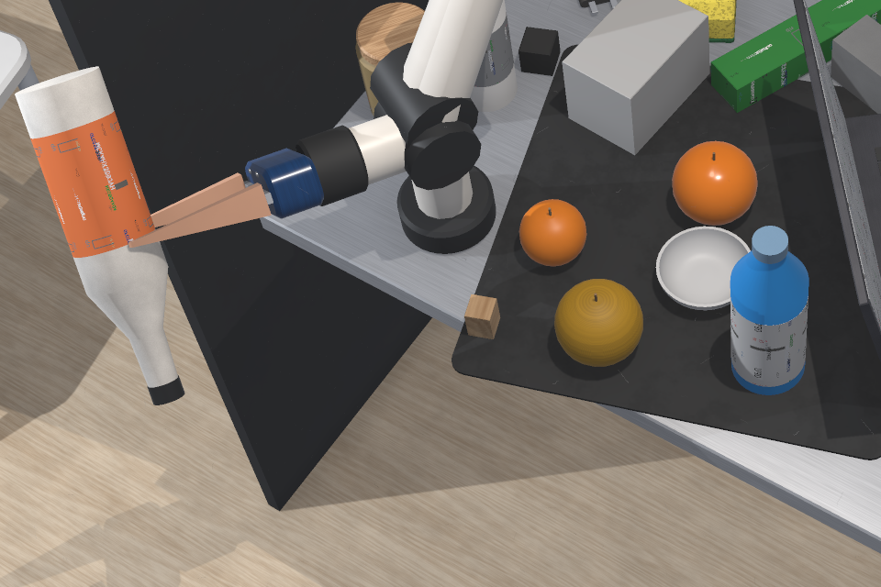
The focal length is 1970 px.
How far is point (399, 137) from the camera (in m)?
1.777
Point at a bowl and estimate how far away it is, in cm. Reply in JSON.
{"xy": [699, 266], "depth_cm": 187.1}
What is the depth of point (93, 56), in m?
1.927
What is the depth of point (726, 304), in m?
1.821
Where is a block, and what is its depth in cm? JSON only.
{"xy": [482, 316], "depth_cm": 183.5}
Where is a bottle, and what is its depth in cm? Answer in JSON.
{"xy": [768, 315], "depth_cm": 167.8}
